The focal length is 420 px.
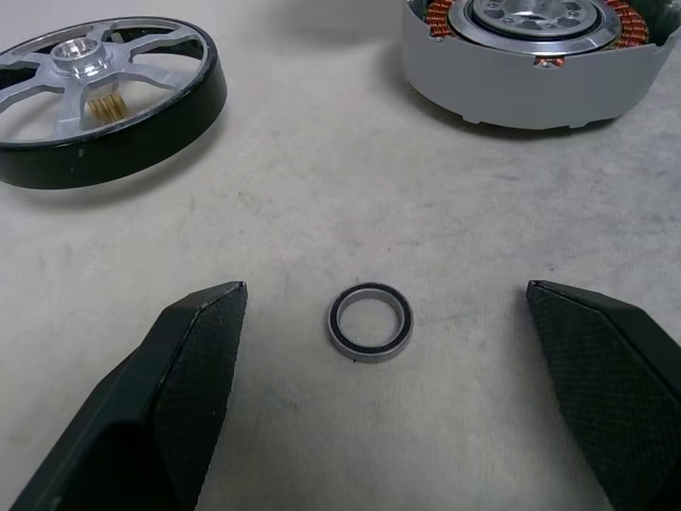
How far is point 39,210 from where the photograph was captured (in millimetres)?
132

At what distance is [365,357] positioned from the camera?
9.3 centimetres

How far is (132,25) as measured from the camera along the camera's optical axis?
158mm

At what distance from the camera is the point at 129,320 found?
0.105 metres

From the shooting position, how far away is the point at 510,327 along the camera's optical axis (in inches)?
3.85

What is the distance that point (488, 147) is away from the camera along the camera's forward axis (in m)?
0.137

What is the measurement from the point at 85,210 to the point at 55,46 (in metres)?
0.072

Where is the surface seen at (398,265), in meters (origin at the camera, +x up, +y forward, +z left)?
(-0.002, 0.110, -0.015)

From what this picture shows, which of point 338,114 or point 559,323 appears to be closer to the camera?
point 559,323

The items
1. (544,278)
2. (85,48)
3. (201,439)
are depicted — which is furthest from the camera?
(85,48)

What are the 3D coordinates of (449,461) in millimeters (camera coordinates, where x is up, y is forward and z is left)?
(-40, 81, -21)

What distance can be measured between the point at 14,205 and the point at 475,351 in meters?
0.146

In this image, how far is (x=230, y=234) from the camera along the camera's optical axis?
121 mm

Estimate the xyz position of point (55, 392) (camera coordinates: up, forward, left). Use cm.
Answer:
(-3.1, 9.4, 6.5)

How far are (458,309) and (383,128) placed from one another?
7.5 centimetres

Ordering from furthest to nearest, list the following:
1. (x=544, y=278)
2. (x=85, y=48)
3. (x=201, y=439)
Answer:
(x=85, y=48)
(x=544, y=278)
(x=201, y=439)

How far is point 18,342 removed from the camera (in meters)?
0.103

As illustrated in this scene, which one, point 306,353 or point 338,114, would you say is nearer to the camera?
point 306,353

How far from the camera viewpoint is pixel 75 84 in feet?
0.448

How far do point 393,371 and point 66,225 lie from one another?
0.352ft

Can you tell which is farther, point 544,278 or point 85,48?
point 85,48

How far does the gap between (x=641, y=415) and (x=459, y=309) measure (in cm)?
4.4
